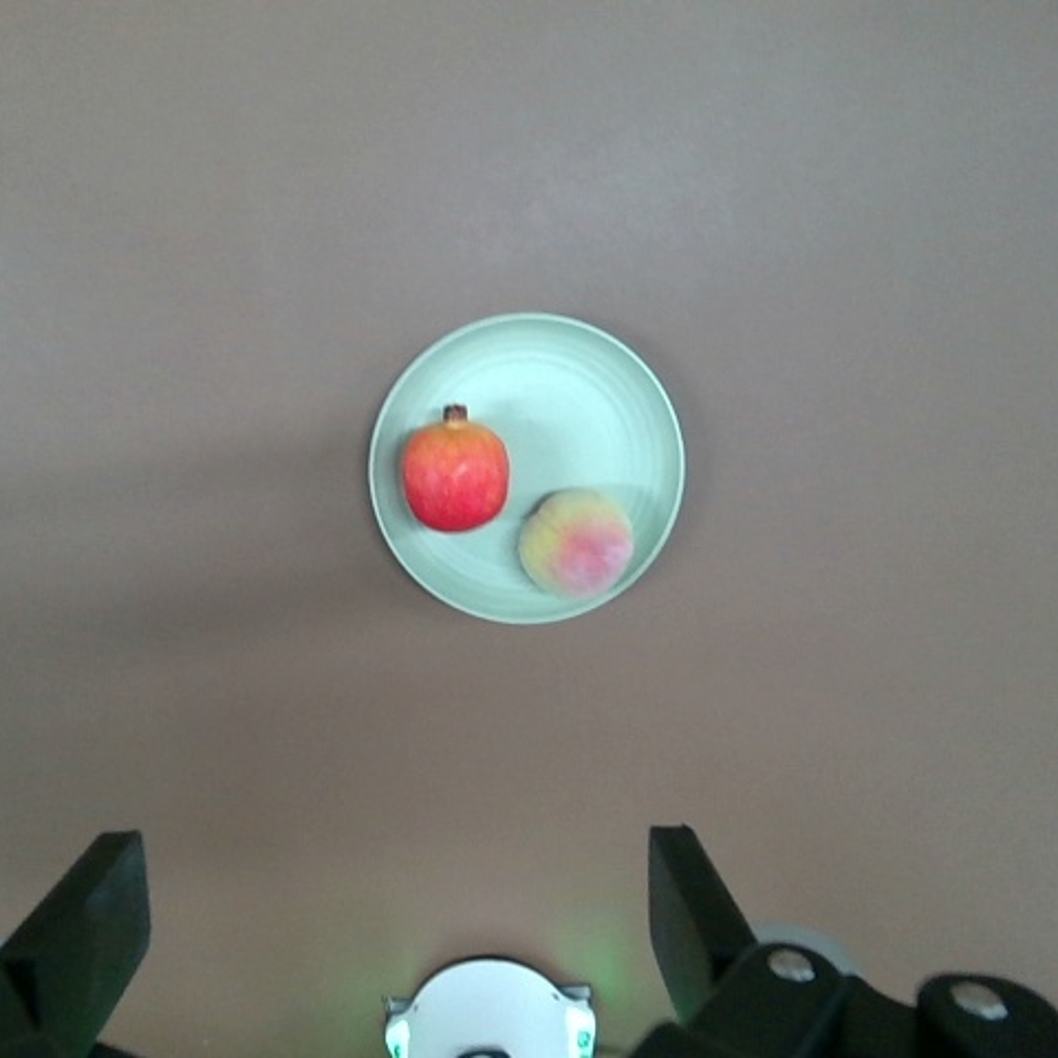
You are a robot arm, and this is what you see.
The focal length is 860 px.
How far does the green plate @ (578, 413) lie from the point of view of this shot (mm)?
618
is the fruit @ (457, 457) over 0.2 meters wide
no
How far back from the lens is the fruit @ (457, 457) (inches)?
22
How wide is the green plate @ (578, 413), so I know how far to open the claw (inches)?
9
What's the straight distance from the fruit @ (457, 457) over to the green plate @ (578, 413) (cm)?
12
